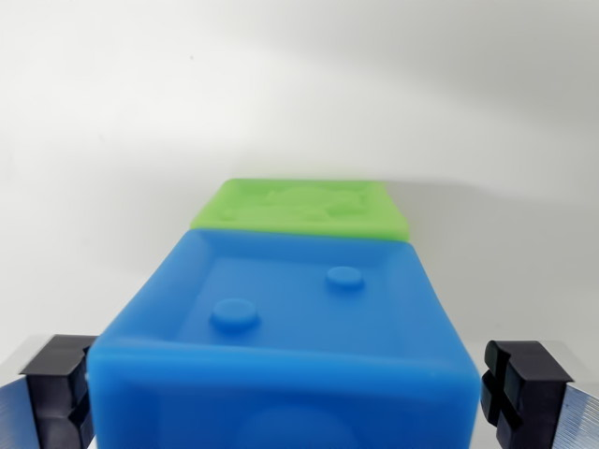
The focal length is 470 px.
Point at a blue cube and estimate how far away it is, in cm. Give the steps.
Position in the image: (223, 365)
Opposite edges: (98, 339), (459, 339)
Apparent size = 459 - 98 = 361 px
Real size ~ 5.4 cm
Depth = focal length * real size / apparent size = 470 * 5.4 / 361 = 7.0 cm
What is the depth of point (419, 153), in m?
0.16
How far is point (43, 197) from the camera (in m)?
0.17
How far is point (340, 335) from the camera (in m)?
0.07
